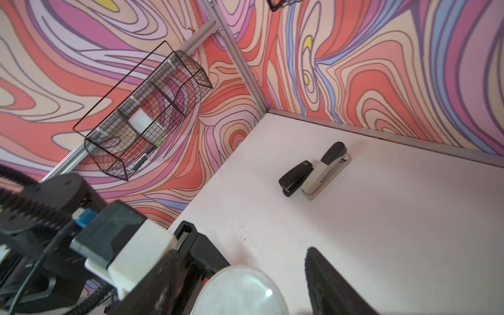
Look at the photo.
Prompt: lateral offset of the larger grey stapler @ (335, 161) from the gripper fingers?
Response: right: 225 millimeters

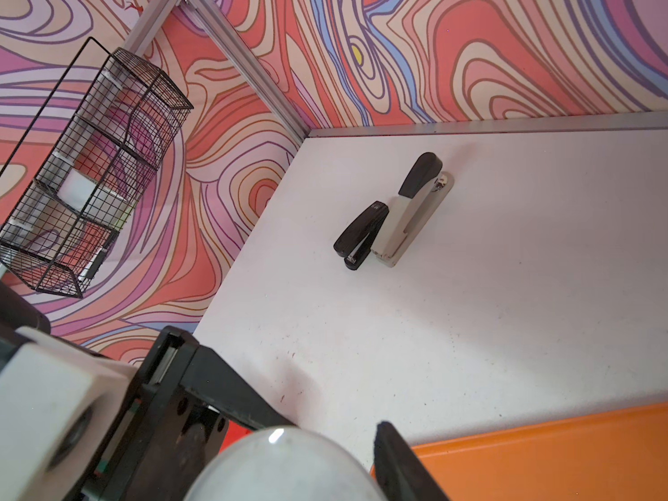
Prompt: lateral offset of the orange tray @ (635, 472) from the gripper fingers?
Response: right: 259 millimeters

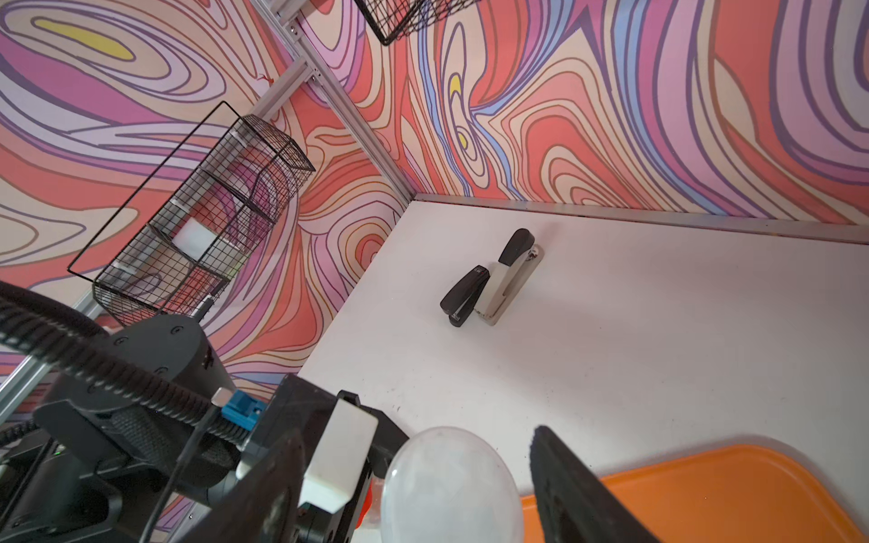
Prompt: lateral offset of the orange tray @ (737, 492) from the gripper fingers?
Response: right: 283 millimeters

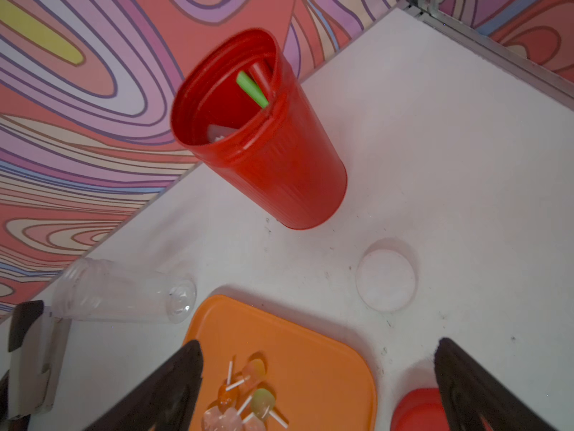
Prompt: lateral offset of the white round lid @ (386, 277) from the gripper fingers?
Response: right: 59 millimeters

